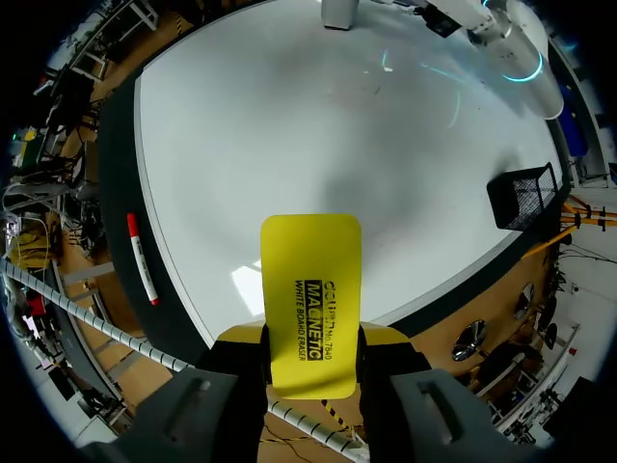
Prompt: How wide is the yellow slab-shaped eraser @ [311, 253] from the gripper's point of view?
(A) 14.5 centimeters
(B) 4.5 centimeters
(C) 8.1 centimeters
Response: B

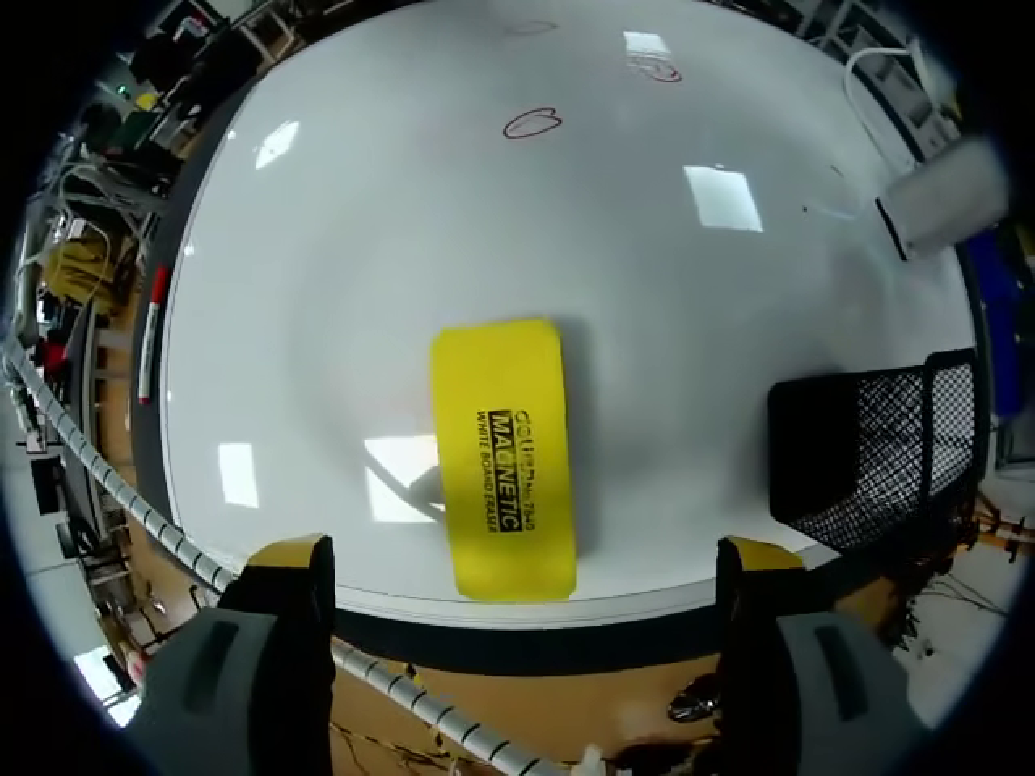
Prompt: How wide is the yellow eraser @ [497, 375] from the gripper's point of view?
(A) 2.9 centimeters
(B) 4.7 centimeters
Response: B

